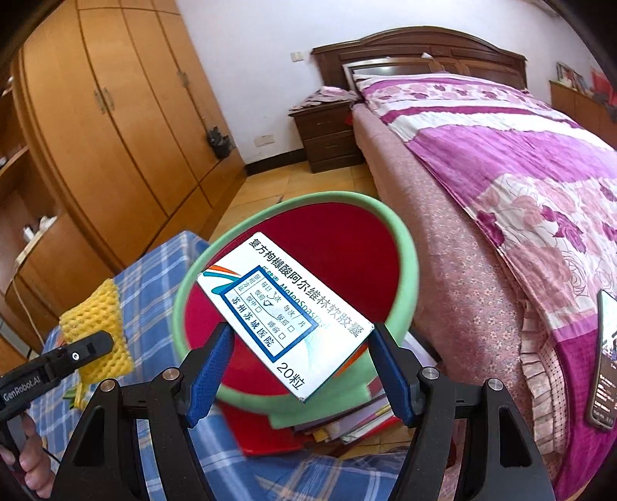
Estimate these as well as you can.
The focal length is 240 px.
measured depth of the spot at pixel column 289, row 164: 81.3 inches.
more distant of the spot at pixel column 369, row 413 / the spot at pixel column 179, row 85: The spot at pixel column 179, row 85.
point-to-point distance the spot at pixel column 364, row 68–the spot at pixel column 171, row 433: 79.5 inches.
